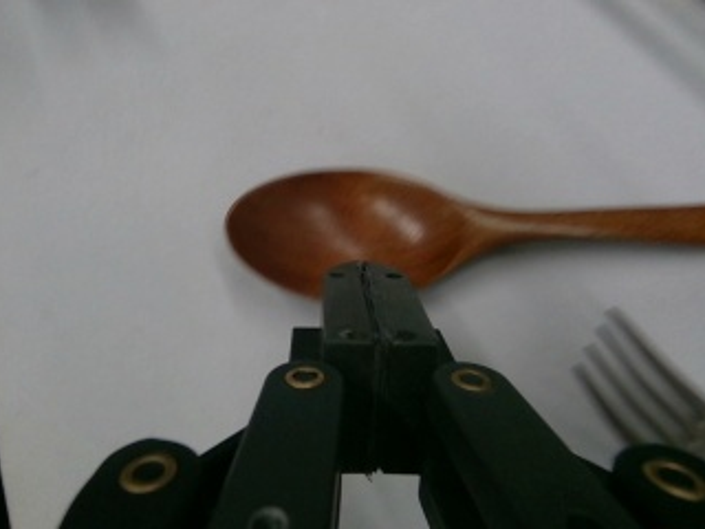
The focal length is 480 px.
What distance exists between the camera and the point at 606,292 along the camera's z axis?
0.134m

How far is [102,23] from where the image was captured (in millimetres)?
195

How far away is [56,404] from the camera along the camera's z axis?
0.131 m

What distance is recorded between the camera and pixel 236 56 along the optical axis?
0.181 meters

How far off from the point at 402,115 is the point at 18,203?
0.454 feet

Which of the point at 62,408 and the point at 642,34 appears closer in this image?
the point at 62,408

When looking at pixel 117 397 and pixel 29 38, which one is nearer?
pixel 117 397

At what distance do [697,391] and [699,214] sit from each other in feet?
0.153

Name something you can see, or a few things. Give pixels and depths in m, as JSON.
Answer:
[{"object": "metal fork", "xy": [662, 397], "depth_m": 0.123}, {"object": "wooden spoon", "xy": [463, 230], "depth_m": 0.131}]

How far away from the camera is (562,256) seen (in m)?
0.139

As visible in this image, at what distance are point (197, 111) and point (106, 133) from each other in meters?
0.035

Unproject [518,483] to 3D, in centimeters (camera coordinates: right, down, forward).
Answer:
(1.7, 2.2, 5.0)

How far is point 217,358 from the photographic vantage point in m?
0.134

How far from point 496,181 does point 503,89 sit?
1.44 inches

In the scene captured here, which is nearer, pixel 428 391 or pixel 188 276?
pixel 428 391

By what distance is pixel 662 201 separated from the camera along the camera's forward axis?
0.144 meters

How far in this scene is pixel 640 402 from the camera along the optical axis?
12.3 cm

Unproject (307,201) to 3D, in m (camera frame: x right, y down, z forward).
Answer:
(-0.013, -0.018, 0.135)
